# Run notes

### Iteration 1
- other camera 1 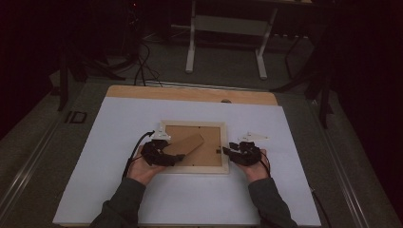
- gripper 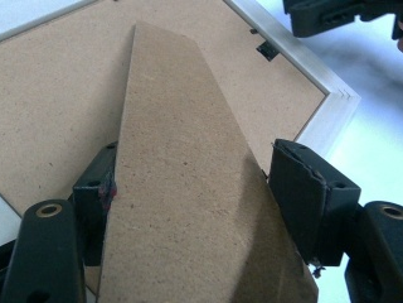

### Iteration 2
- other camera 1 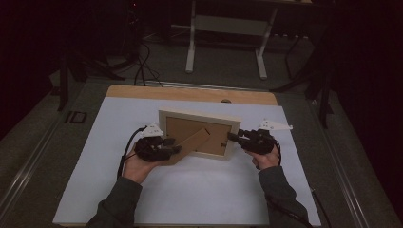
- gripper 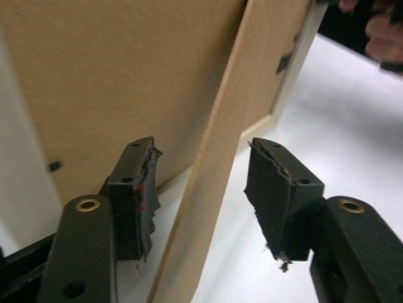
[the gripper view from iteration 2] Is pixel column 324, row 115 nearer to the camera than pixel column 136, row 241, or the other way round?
Pixel column 136, row 241 is the nearer one.
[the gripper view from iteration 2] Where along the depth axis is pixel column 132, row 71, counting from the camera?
13.0 cm, roughly.
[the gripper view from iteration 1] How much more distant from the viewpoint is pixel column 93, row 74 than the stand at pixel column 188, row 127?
Approximately 5.0 cm.
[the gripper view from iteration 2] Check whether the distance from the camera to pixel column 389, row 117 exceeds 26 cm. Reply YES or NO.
YES.
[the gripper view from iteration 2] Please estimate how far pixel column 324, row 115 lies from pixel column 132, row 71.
Somewhere around 27.6 cm.
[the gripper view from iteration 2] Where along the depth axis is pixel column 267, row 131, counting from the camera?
I'd say 29.1 cm.
